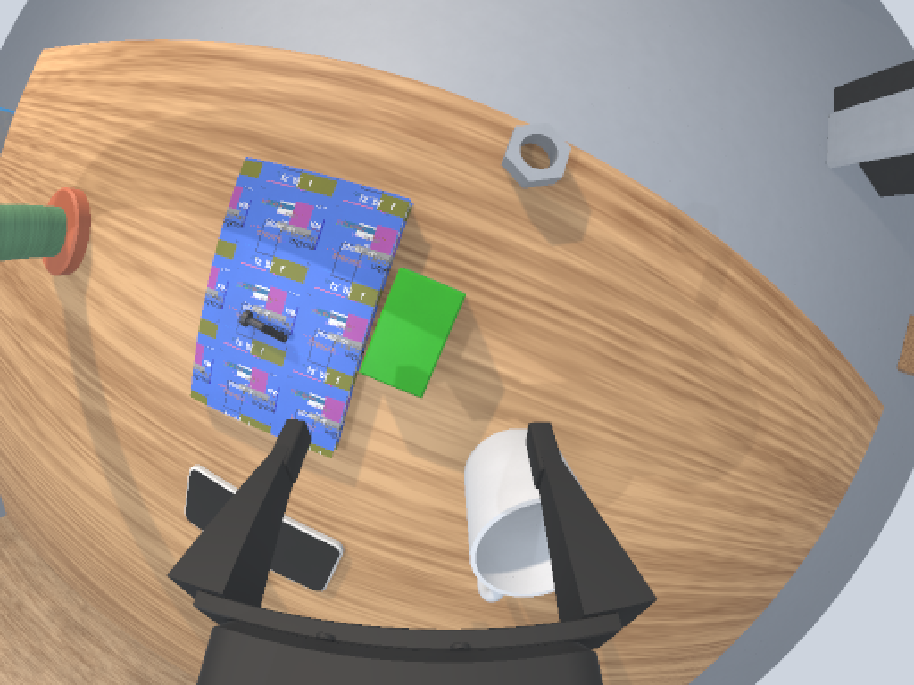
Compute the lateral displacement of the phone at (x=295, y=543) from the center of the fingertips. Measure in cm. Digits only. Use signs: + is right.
-12.3
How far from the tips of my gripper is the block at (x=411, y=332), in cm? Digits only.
7.9
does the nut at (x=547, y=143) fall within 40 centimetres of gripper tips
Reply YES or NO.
YES.
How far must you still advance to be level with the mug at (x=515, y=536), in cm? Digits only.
2.8
